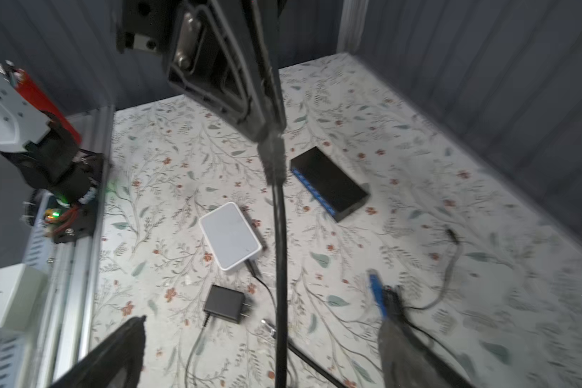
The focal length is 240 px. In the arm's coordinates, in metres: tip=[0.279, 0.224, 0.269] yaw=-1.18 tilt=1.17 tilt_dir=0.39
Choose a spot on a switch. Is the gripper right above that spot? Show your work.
Switch: pixel (330, 183)
Where the gripper would land: (263, 382)
Gap right in the picture ≈ 0.121 m
Gap up in the picture ≈ 0.260 m
Picture right, in the arm's axes = (cos(yaw), sin(yaw)) = (cos(-1.18), sin(-1.18)) = (0.381, -0.925)
Picture up, in the arm's axes = (-sin(yaw), cos(yaw)) = (0.925, 0.381)
Move = gap right · picture right + gap up · picture up = 0.121 · (0.381, -0.925) + 0.260 · (0.925, 0.381) = (0.287, -0.013) m
New position = tip + move = (0.279, 0.224) + (0.287, -0.013) = (0.566, 0.211) m
Length of the move = √(0.287² + (-0.013)²) = 0.287 m
Lined up (within 0.02 m)? 0.287 ≥ 0.02, so no
